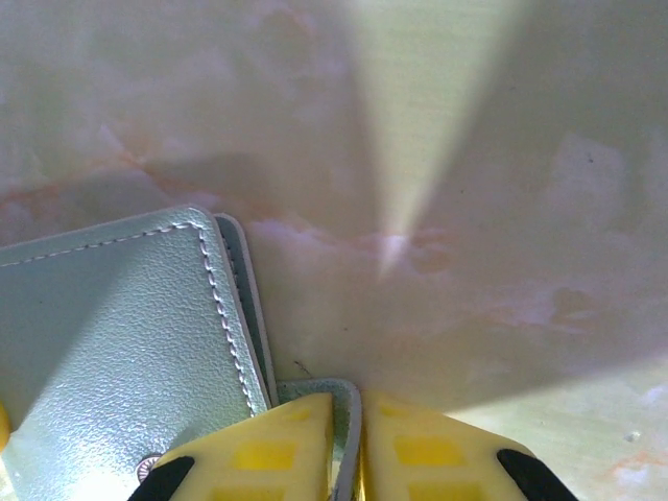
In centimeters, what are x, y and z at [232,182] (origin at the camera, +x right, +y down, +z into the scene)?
(-2.2, -1.5, 8.6)

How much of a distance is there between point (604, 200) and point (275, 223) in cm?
6.4

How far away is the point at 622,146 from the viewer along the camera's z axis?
7.2cm

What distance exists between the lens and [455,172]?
0.078m

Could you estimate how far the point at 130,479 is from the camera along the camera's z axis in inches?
4.07

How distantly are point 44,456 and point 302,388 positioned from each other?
71mm

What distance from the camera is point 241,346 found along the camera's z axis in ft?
0.298

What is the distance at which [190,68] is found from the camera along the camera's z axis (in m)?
0.081

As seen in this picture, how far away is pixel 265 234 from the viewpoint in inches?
3.45

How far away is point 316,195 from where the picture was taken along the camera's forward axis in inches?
3.29

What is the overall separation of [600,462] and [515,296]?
43 millimetres

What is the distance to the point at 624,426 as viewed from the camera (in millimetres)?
85

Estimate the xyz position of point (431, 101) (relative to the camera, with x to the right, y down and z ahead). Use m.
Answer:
(0.018, -0.028, 0.076)

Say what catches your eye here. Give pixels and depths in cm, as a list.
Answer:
- card holder [116, 346]: 9.4 cm

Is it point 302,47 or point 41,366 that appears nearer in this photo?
point 302,47
